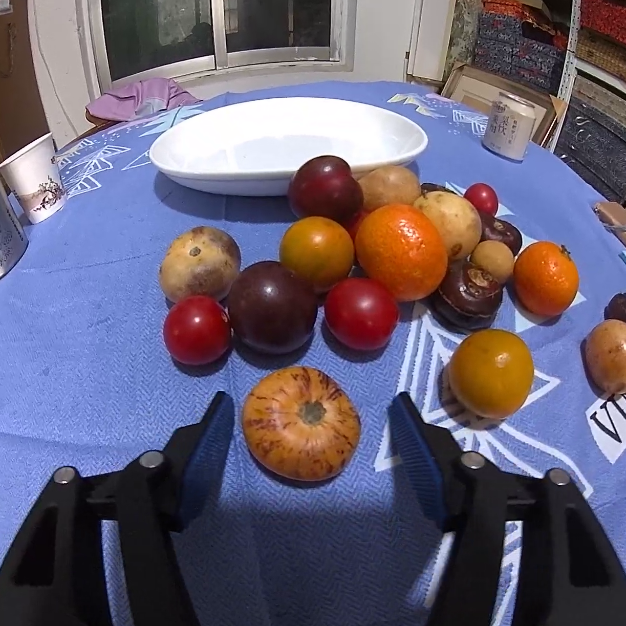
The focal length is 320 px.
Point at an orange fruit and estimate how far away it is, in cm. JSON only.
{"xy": [400, 247], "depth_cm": 12.9}
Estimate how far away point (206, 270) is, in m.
0.141
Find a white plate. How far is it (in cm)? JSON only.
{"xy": [249, 148], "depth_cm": 27.8}
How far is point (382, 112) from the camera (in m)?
0.296
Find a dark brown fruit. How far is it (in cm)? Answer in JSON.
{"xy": [272, 305], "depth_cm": 11.9}
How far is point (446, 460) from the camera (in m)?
0.074
